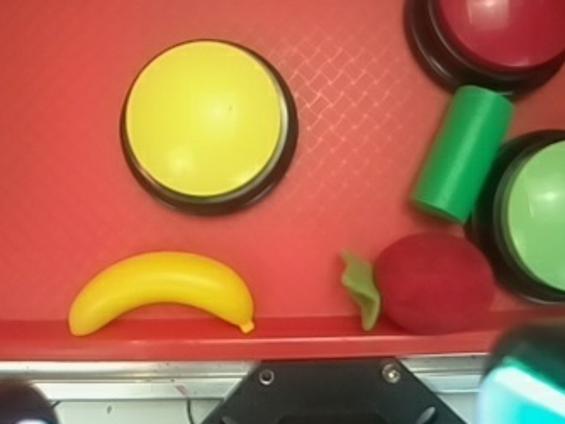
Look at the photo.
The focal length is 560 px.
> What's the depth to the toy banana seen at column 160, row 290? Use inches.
10.2 inches
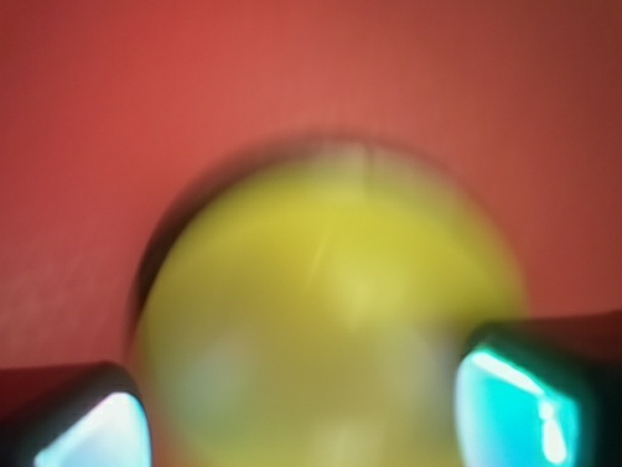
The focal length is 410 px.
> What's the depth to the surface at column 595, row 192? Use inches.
4.5 inches
